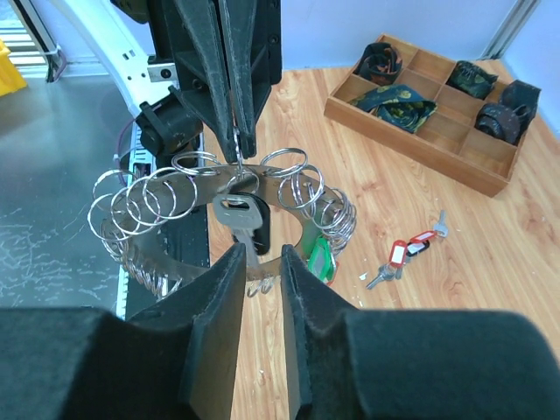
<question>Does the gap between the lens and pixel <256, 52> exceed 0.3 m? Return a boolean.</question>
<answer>false</answer>
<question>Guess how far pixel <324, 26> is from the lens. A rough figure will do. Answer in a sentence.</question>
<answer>Pixel <324, 26> has a depth from the camera of 0.74 m.</answer>
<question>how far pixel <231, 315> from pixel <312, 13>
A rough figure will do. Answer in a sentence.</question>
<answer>As the crow flies, pixel <231, 315> to pixel <312, 13> is 0.76 m.</answer>
